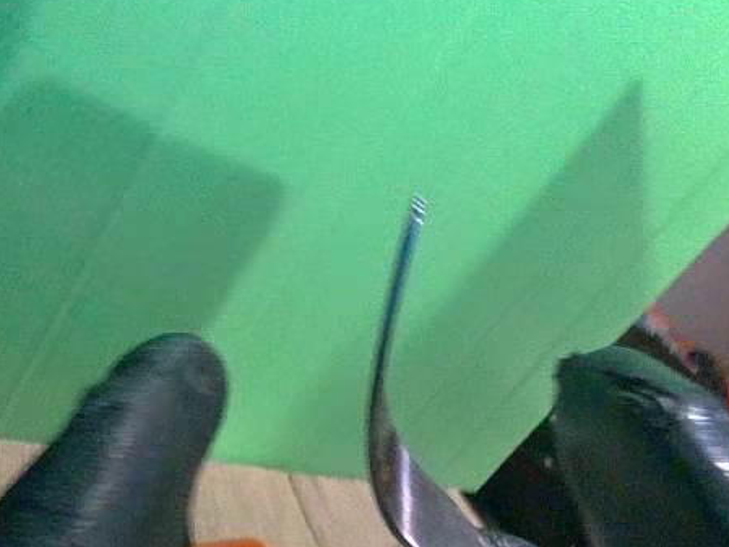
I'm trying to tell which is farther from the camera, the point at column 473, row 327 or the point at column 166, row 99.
point at column 473, row 327

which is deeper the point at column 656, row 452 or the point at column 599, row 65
point at column 599, row 65

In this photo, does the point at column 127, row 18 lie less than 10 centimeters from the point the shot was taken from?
No

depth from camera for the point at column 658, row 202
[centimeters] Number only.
46.9

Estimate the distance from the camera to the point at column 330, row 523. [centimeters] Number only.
44.0

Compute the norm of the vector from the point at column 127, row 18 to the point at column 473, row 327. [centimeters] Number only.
30.1

